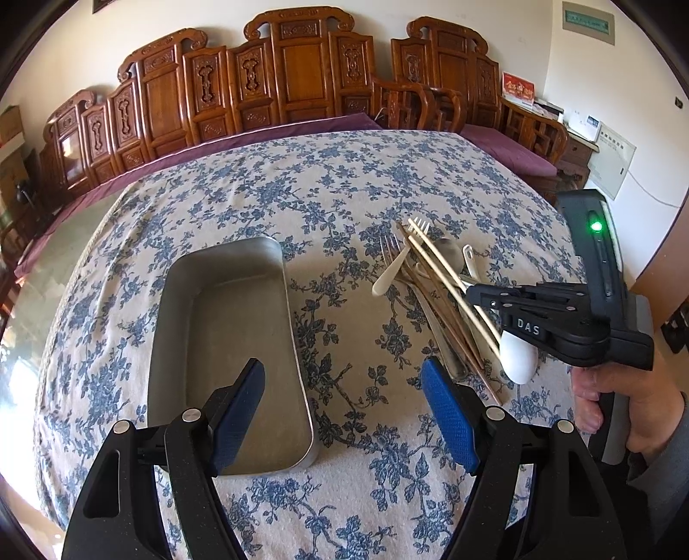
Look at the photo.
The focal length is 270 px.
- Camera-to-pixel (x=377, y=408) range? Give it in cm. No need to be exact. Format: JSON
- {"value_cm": 20}
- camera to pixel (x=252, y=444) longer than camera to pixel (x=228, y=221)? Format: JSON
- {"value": false}
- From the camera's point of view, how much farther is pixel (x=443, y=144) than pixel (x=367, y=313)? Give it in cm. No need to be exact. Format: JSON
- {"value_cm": 32}
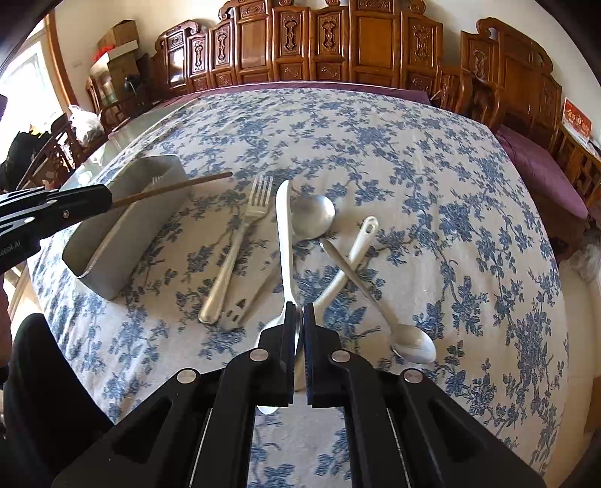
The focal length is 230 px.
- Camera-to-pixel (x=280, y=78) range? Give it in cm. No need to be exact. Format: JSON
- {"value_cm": 107}
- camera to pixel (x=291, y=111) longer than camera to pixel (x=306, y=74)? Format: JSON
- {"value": false}
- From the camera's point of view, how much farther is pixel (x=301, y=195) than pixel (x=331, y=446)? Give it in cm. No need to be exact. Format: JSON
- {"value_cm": 15}
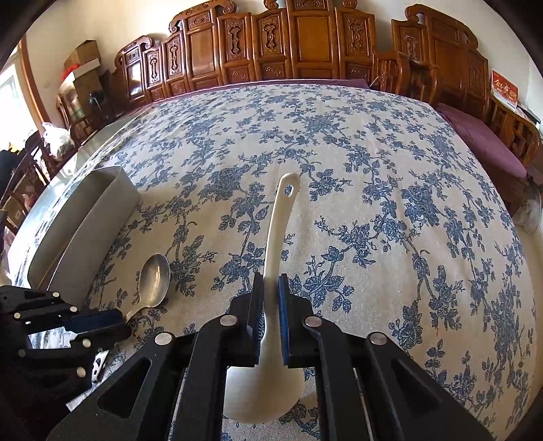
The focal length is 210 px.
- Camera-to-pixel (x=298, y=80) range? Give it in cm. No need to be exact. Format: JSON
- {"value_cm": 88}
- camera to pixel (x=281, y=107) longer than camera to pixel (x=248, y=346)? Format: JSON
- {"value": true}
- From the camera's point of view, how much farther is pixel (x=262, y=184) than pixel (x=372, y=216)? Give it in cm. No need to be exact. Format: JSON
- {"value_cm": 5}
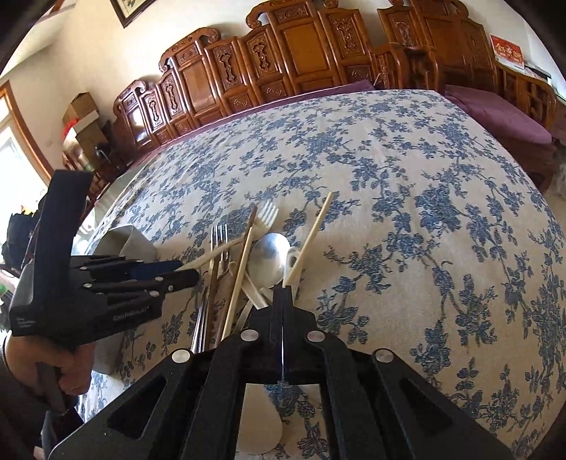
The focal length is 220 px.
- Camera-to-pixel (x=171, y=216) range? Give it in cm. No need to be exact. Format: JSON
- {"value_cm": 33}
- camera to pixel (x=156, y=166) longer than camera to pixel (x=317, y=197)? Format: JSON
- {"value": true}
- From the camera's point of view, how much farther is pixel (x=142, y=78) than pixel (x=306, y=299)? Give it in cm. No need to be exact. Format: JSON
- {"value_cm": 91}
